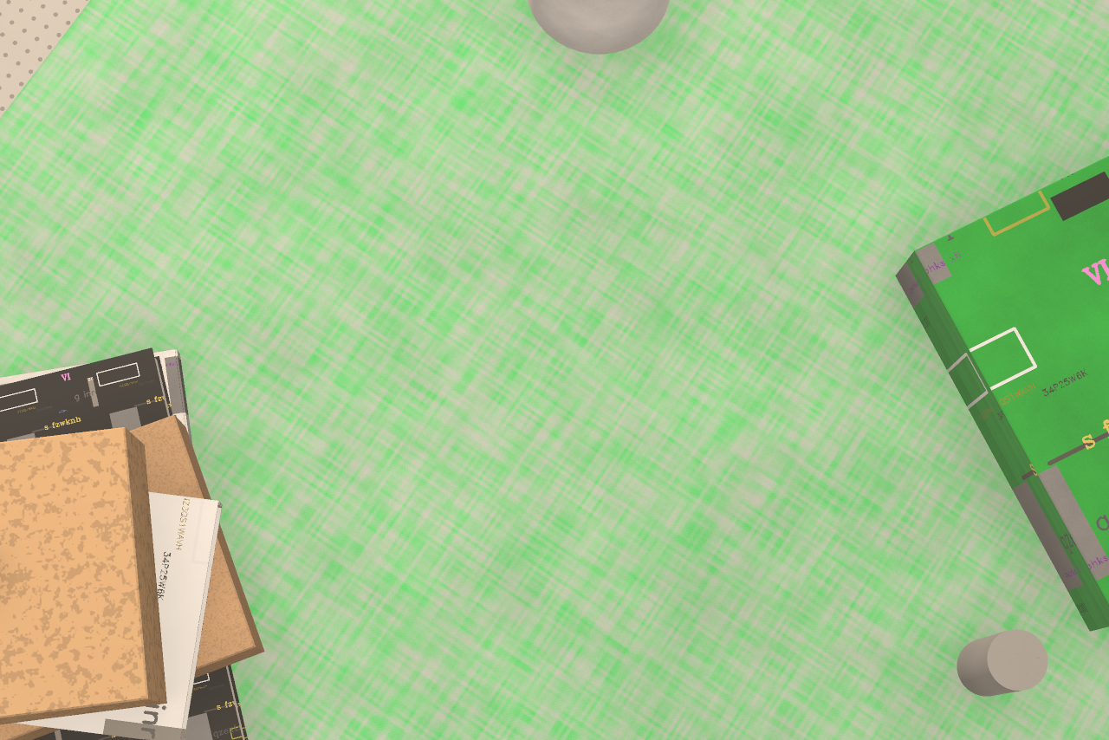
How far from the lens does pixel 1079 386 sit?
1.008 metres

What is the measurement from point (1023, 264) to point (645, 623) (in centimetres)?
27.0

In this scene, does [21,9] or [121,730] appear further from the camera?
[21,9]

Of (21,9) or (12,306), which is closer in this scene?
(12,306)

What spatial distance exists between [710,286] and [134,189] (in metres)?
0.317

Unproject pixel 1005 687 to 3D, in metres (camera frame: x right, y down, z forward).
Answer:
(0.220, 0.155, 0.963)

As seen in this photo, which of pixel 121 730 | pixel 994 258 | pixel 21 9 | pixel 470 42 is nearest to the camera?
pixel 121 730

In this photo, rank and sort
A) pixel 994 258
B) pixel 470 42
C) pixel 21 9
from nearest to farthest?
1. pixel 994 258
2. pixel 470 42
3. pixel 21 9

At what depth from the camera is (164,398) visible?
1.032 meters

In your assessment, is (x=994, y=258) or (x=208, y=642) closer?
(x=208, y=642)

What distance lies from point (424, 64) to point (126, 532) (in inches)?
13.09

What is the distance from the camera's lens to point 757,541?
1042 millimetres

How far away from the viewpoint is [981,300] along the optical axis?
1016 mm

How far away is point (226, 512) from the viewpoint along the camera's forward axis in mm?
1039

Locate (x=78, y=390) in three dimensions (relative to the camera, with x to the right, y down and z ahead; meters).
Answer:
(-0.245, 0.010, 1.017)

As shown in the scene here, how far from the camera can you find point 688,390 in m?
1.058

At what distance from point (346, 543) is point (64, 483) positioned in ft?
0.590

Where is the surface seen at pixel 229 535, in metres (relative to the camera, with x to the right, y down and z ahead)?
(-0.171, 0.087, 1.037)

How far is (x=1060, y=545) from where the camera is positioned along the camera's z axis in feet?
3.337

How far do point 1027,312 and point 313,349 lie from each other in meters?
0.375

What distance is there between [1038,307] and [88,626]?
0.498 m

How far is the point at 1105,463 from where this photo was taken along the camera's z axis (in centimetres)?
100.0

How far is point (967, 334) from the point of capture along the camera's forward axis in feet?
3.321
